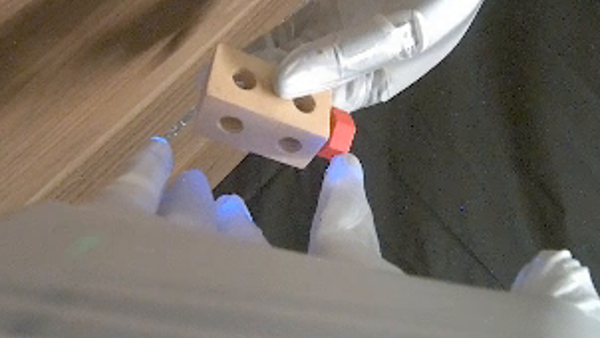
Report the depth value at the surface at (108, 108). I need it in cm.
Approx. 34.1 centimeters
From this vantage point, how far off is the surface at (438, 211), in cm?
Approx. 74.9 centimeters
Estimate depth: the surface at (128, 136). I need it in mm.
Approx. 393 millimeters
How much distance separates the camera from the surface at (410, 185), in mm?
Approx. 757 millimeters
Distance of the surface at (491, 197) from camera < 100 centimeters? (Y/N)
Y
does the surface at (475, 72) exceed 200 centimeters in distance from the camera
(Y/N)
N
